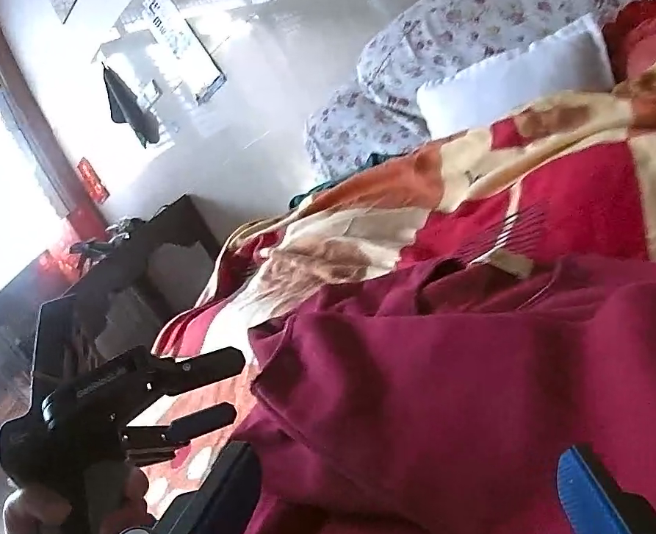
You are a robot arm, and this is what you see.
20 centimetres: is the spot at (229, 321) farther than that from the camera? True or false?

True.

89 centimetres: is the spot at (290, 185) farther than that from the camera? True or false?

True.

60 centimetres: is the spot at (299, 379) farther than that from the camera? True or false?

False.

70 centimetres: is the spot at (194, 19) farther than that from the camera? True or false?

True.

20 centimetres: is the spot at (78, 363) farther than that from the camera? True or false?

True.

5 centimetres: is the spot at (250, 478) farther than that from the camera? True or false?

True.

